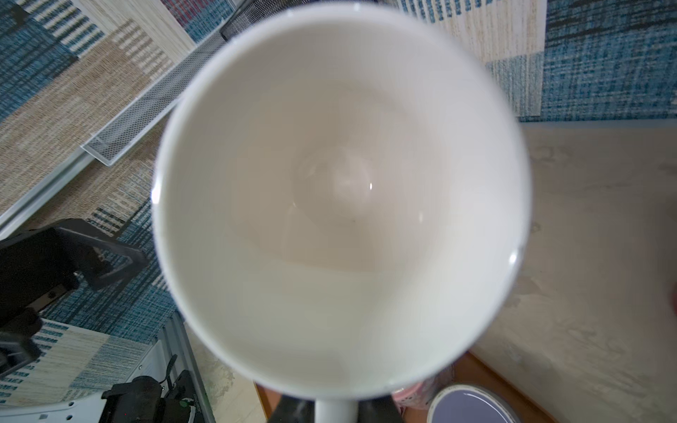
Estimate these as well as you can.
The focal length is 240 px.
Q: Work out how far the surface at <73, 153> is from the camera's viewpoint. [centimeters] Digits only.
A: 50.0
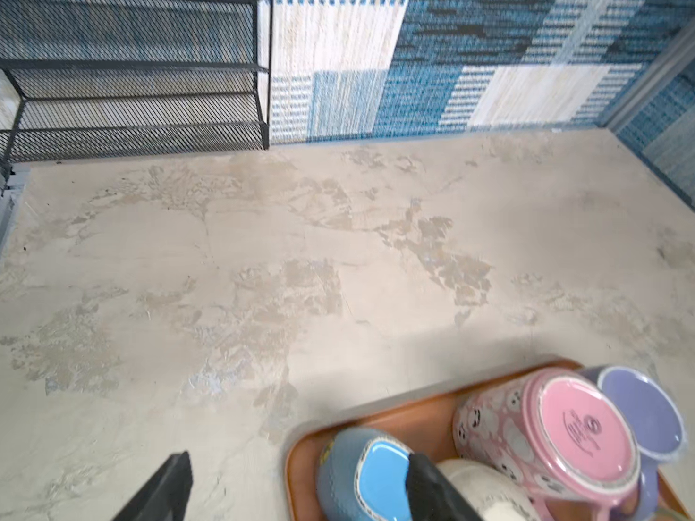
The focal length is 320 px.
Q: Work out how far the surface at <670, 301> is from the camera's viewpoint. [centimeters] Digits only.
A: 53.7
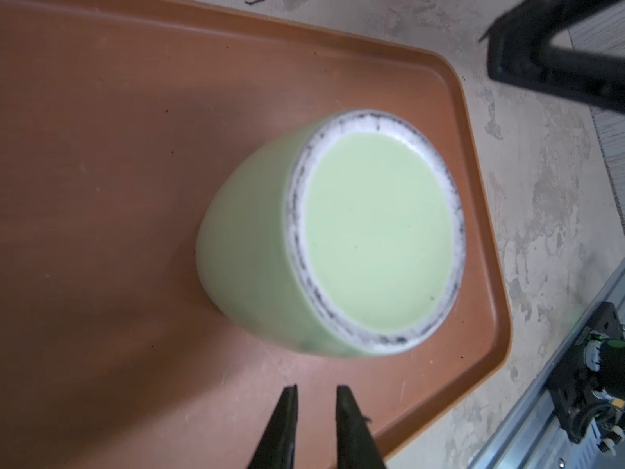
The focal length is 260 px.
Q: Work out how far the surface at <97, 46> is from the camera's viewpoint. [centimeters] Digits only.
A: 13.0
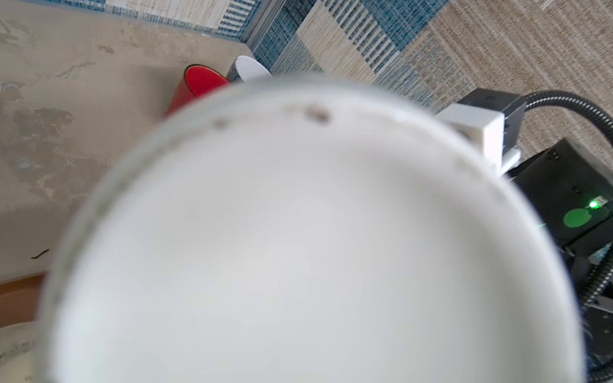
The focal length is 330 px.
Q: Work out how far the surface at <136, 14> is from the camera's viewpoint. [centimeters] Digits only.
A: 61.4
